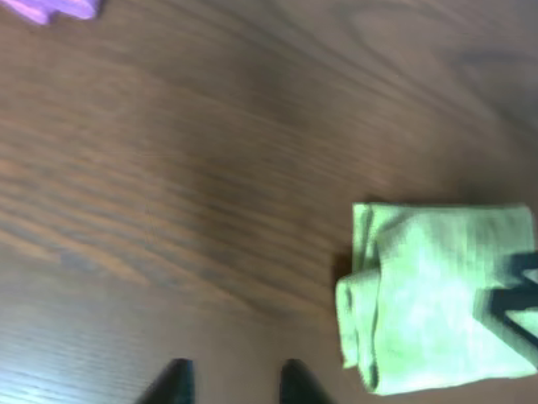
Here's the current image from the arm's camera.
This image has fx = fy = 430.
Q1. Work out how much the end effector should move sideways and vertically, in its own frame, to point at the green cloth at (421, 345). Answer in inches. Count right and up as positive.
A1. 5.1, -5.0

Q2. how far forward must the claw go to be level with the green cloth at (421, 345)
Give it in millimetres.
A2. 158

